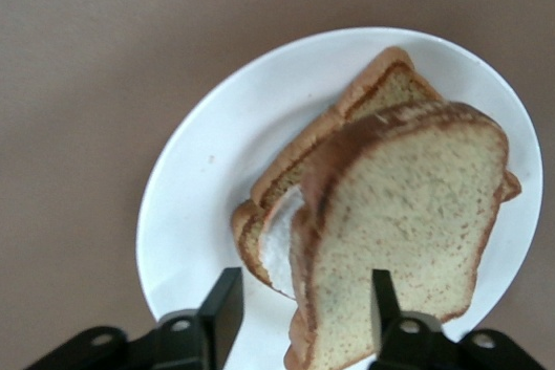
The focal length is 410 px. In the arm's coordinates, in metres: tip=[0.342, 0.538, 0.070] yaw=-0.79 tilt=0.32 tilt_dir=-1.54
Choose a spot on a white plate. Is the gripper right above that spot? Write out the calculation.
White plate: at (208, 175)
Going straight down, the gripper lands at: (307, 284)
Offset right in the image ≈ -0.037 m
Offset up in the image ≈ 0.035 m
Image right, in the arm's axes = (cos(yaw), sin(yaw)) = (cos(-0.79), sin(-0.79)) = (0.704, -0.710)
Image up, in the arm's axes = (-sin(yaw), cos(yaw)) = (0.710, 0.704)
Move = offset right × image right + offset up × image up = -0.037 × (0.704, -0.710) + 0.035 × (0.710, 0.704) = (-0.001, 0.051) m
Target = tip + move = (0.342, 0.538) + (-0.001, 0.051) = (0.341, 0.589) m
Distance to move = √((-0.001)² + 0.051²) = 0.051 m
Lined up (within 0.02 m)? 0.051 ≥ 0.02, so no
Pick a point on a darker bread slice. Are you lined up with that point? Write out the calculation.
Darker bread slice: at (386, 85)
Going straight down, the gripper lands at: (307, 284)
Offset right in the image ≈ 0.043 m
Offset up in the image ≈ 0.075 m
Image right, in the arm's axes = (cos(yaw), sin(yaw)) = (cos(-0.79), sin(-0.79)) = (0.704, -0.710)
Image up, in the arm's axes = (-sin(yaw), cos(yaw)) = (0.710, 0.704)
Move = offset right × image right + offset up × image up = 0.043 × (0.704, -0.710) + 0.075 × (0.710, 0.704) = (0.084, 0.022) m
Target = tip + move = (0.342, 0.538) + (0.084, 0.022) = (0.426, 0.560) m
Distance to move = √(0.084² + 0.022²) = 0.087 m
Lined up (within 0.02 m)? 0.087 ≥ 0.02, so no
